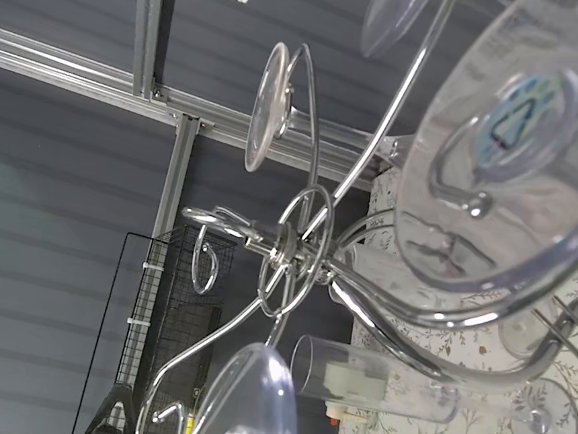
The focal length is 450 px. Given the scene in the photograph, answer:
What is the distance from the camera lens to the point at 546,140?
0.272 feet

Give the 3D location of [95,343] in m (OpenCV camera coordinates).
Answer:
(-0.321, 0.196, 0.708)

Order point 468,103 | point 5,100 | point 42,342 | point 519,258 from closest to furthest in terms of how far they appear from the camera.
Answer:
point 519,258, point 468,103, point 42,342, point 5,100

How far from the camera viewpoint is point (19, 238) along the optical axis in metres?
0.706

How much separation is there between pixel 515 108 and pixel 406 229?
3.3cm

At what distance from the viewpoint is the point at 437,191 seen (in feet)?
0.350

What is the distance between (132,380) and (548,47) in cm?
72.6

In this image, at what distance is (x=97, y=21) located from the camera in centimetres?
68.7

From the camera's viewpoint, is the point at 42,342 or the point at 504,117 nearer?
the point at 504,117

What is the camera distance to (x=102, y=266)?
0.741 m

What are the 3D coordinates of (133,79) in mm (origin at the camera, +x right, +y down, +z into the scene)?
(-269, -217, 770)

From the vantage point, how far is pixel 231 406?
4.92 inches

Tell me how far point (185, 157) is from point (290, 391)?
755mm

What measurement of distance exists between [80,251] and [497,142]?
2.478 ft

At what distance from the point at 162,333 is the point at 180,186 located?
0.245 m

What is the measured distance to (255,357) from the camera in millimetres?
124

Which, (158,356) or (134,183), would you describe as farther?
(134,183)

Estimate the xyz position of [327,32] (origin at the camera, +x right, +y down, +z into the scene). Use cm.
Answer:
(4.8, -23.0, 63.6)

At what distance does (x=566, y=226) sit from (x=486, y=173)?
22 millimetres

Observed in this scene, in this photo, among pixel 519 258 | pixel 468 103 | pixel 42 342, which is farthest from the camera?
pixel 42 342

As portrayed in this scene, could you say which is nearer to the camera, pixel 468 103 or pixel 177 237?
pixel 468 103

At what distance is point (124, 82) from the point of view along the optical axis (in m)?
0.803

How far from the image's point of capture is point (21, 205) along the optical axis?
2.360 feet
